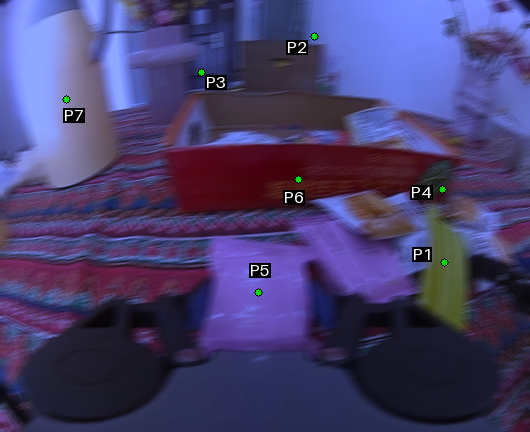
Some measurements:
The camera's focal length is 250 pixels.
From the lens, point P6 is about 8.5 in away.
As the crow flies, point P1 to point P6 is 5.5 in.
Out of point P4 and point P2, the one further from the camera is point P2.
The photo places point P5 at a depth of 5.1 in.
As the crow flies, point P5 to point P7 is 12.5 in.
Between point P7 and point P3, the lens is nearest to point P7.
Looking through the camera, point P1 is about 5.5 in away.
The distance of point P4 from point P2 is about 106.2 in.
